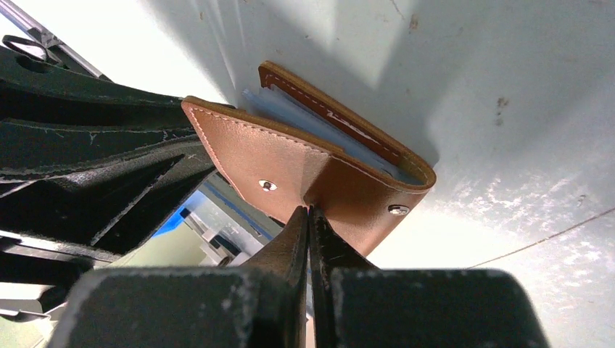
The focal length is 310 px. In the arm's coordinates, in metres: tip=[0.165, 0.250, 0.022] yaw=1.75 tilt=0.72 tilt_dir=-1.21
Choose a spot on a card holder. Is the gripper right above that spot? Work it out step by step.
Card holder: pixel (287, 170)
Spot straight below the gripper: (326, 192)
Offset right in the picture ≈ -0.005 m
Offset up in the picture ≈ 0.036 m
Picture right, in the arm's axes = (cos(yaw), sin(yaw)) = (cos(1.75), sin(1.75)) = (-0.178, 0.984)
Picture up, in the arm's axes = (-sin(yaw), cos(yaw)) = (-0.984, -0.178)
Move = offset right * picture right + offset up * picture up = -0.005 * (-0.178, 0.984) + 0.036 * (-0.984, -0.178) = (-0.035, -0.011) m
Goal = tip + move = (0.165, 0.250) + (-0.035, -0.011) = (0.130, 0.239) m
Distance to move = sqrt((-0.035)^2 + (-0.011)^2) = 0.037 m
Lined up (within 0.02 m)? 0.037 >= 0.02, so no
